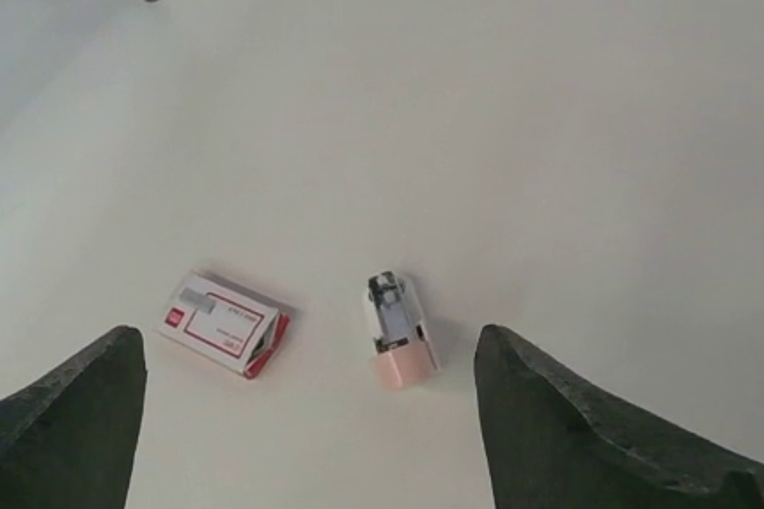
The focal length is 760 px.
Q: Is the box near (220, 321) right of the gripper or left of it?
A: left
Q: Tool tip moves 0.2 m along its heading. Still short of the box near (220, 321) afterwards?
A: no
